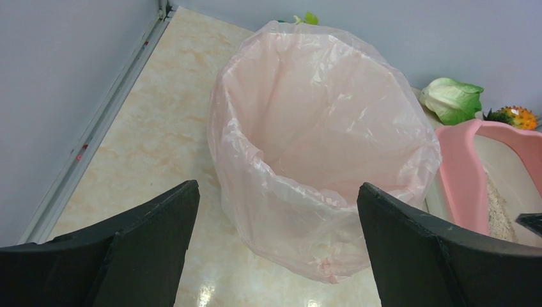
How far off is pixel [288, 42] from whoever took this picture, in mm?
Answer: Maybe 316 mm.
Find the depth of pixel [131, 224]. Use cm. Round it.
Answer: It's 9 cm away.
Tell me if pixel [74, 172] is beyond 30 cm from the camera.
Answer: Yes.
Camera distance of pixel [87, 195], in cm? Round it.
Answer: Roughly 44 cm.
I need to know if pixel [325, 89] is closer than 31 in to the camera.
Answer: Yes.
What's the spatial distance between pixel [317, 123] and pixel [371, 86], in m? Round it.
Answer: About 0.08 m, straight-line.
